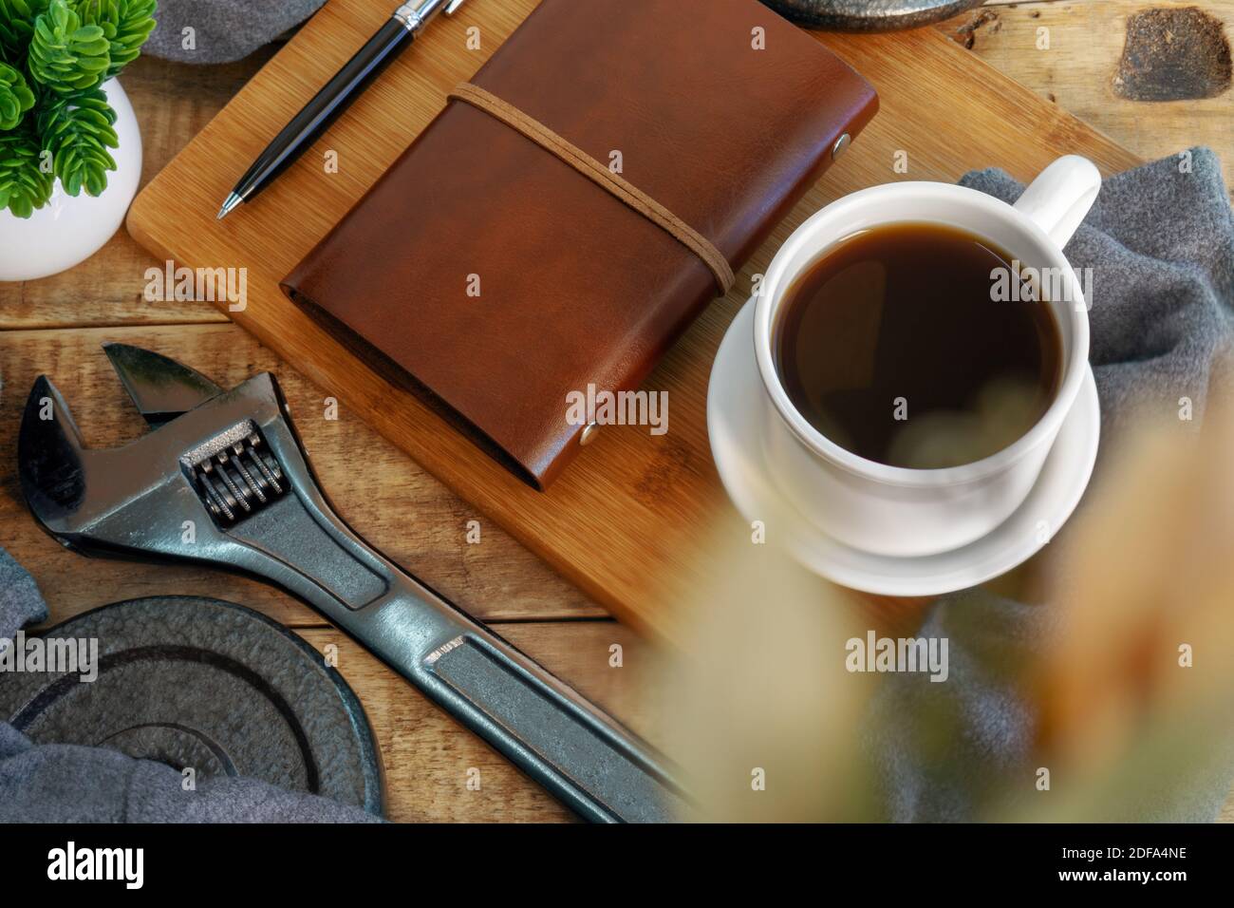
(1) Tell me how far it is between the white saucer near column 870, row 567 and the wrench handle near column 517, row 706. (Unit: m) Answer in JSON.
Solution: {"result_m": 0.122}
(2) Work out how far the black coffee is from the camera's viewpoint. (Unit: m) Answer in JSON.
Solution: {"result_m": 0.462}
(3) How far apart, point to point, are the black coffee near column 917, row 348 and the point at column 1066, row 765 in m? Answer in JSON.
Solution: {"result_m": 0.129}
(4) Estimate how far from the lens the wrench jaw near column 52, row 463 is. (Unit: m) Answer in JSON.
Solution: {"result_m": 0.537}
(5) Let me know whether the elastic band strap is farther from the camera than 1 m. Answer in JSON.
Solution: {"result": false}
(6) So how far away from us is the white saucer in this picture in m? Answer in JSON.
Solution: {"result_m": 0.481}
